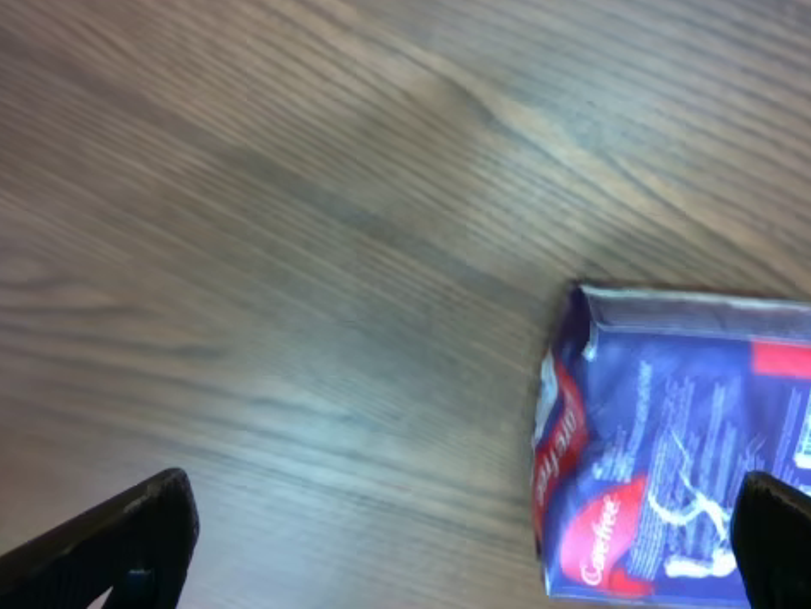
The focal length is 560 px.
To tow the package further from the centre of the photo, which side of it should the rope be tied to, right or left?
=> right
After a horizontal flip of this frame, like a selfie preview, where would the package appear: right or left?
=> left
